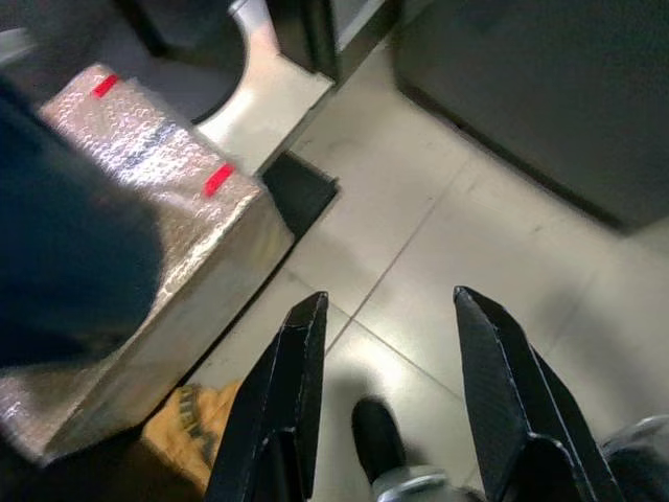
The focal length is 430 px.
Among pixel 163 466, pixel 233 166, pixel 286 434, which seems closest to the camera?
pixel 286 434

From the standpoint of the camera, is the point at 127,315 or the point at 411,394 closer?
the point at 127,315

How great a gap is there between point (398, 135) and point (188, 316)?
50.8 cm

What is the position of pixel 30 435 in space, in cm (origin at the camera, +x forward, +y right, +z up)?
(44.7, -32.5, -19.5)

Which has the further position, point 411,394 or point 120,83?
point 411,394

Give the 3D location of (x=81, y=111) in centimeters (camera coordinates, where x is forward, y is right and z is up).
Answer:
(54.3, -33.1, 18.0)

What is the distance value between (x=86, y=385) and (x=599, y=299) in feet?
2.461

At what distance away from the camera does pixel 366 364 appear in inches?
27.29

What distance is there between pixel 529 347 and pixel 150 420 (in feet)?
2.273

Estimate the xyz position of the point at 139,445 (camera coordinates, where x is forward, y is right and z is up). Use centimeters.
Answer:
(62.0, -29.2, -28.5)

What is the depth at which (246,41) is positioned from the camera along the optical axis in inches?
32.61

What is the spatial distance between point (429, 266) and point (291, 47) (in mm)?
468

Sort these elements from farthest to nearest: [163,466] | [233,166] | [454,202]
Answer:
[454,202] > [163,466] > [233,166]

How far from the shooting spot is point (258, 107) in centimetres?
79.4

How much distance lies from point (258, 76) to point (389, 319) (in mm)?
517

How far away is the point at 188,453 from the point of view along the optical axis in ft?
2.070

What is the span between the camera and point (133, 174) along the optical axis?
20.17 inches

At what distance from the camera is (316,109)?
0.804m

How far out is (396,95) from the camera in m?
0.830

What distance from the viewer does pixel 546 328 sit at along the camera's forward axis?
692 mm

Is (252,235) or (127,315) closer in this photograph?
(127,315)

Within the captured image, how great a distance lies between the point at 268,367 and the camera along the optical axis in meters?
0.081

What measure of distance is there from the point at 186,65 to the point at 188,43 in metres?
0.052
